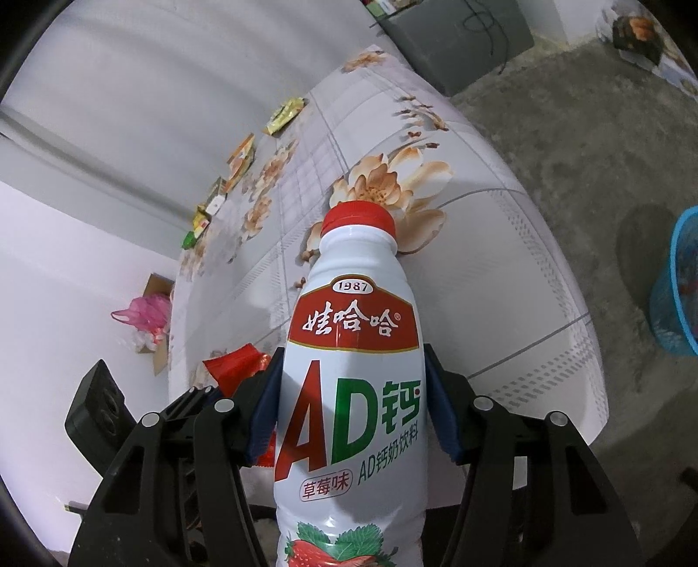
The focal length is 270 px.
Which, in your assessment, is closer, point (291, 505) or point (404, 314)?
point (291, 505)

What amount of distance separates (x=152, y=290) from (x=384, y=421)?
5.340 feet

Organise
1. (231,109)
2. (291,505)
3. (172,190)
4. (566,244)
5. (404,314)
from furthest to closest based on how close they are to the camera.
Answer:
1. (172,190)
2. (231,109)
3. (566,244)
4. (404,314)
5. (291,505)

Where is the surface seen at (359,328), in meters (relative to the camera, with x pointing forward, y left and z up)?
(0.095, -0.001, -0.014)

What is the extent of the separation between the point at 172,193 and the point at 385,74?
1181 mm

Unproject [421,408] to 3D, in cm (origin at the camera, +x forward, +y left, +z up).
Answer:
(9.3, -2.4, -4.5)

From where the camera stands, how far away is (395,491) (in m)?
0.074

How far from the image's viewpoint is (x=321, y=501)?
0.068m

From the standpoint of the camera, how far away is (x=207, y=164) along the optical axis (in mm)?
975

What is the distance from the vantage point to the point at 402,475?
78 millimetres

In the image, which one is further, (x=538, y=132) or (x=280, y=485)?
(x=538, y=132)

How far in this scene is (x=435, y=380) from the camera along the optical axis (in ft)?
0.310

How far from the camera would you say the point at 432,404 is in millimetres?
95

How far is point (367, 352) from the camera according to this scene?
0.091 m

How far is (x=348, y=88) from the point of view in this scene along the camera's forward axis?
0.346m

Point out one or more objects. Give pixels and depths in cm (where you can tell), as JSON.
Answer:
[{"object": "white drink bottle", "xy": [354, 393], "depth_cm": 8.5}, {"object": "blue mesh basket", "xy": [679, 288]}]

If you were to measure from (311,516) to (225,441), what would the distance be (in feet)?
0.133

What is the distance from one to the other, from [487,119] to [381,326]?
36.27 inches
